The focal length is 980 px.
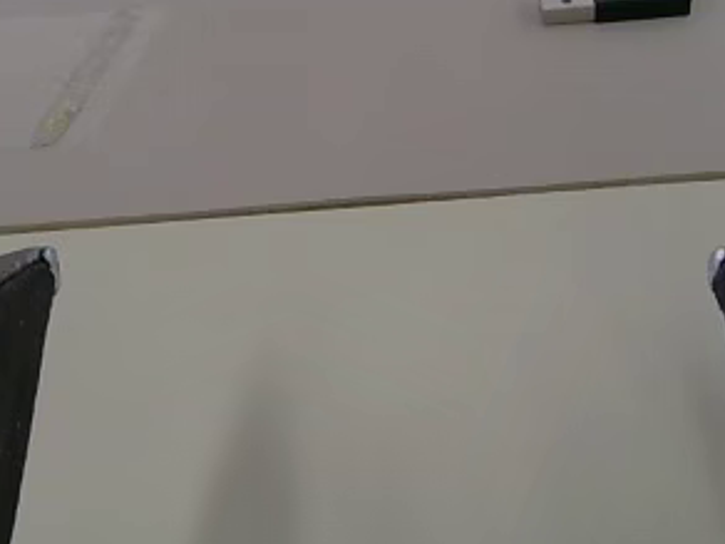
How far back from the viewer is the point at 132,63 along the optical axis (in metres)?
0.252

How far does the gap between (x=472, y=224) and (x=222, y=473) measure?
7.0cm

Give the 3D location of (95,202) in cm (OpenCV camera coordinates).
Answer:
(-6.0, -1.6, 21.6)

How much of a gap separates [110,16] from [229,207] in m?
0.095

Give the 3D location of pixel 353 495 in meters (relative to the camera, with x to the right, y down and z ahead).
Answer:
(-0.002, 0.034, 0.153)

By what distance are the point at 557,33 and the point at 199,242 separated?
10.0 cm

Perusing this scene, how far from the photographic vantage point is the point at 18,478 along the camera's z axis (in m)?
0.089

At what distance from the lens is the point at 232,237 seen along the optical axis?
20.2 cm

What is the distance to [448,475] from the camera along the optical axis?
152mm

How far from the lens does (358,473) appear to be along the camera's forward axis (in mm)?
156

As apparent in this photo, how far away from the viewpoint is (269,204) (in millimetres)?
207

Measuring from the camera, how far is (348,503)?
0.499 feet

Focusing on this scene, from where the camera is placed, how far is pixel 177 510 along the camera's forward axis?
15.6 centimetres

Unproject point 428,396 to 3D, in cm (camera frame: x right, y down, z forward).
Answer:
(1.0, 2.0, 16.3)

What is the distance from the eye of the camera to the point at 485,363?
166mm
